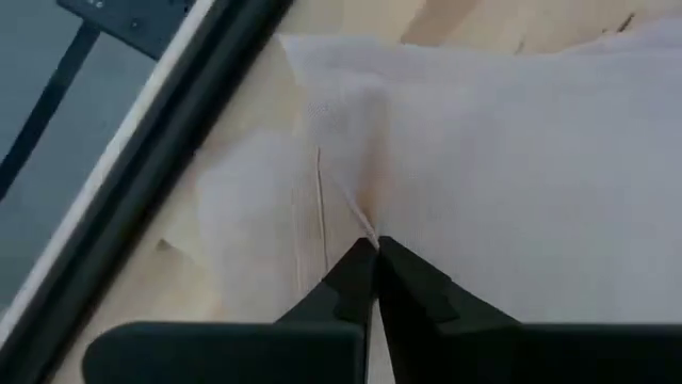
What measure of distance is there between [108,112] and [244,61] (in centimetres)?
114.6

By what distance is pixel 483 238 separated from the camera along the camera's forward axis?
0.478 feet

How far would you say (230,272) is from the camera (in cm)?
16.4

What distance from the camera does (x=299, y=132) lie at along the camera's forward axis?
159 millimetres

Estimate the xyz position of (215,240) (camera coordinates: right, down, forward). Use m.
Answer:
(-0.061, 0.022, 0.165)

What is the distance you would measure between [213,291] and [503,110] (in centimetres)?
15.6

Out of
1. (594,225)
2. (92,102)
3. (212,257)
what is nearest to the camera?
(594,225)

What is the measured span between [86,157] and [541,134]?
1291 millimetres

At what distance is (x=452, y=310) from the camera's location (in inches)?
2.43

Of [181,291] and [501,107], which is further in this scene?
[181,291]

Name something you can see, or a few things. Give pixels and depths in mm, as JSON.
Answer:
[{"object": "napkin", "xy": [360, 218], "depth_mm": 151}]

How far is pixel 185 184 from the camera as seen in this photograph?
0.168m

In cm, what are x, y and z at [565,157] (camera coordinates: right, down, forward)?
(9.1, -1.6, 14.1)

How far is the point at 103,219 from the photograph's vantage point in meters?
0.157

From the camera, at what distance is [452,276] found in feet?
0.482

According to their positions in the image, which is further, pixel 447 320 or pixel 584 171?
pixel 584 171

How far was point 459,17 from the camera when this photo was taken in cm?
14.9

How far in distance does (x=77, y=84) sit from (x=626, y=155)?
4.516 feet
